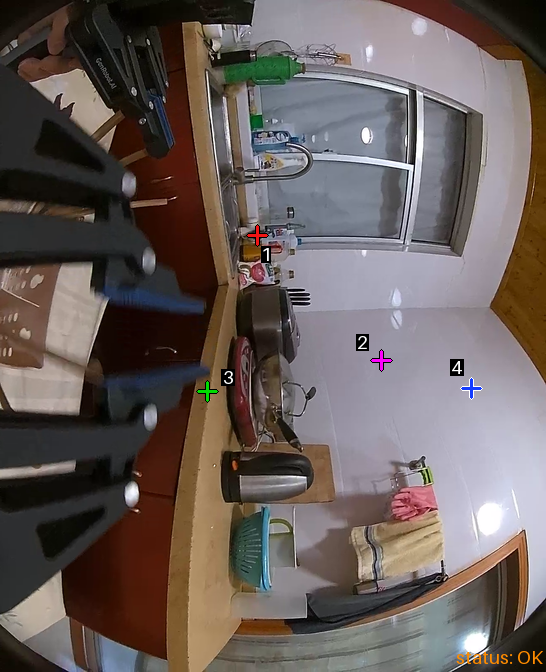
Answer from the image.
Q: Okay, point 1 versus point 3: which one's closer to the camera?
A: point 3
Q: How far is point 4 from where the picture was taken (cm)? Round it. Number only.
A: 111
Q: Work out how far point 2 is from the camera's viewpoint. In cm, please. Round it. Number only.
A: 135
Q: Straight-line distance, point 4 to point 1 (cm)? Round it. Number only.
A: 148
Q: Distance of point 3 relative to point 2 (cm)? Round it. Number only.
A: 112
